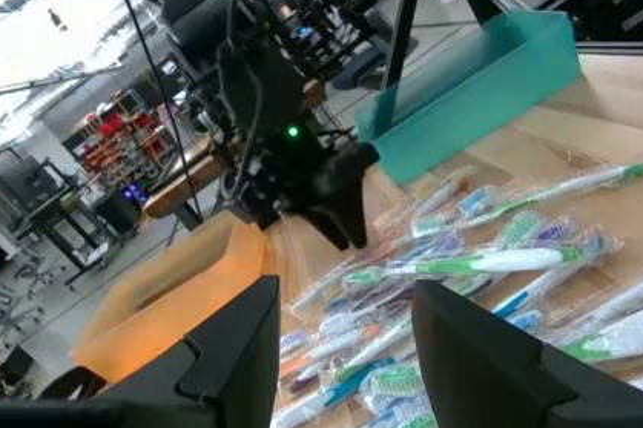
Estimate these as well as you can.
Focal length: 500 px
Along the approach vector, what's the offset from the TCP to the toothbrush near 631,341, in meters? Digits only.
0.116
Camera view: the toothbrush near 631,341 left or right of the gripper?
right
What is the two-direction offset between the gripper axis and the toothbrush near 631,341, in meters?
right: 0.151; down: 0.085
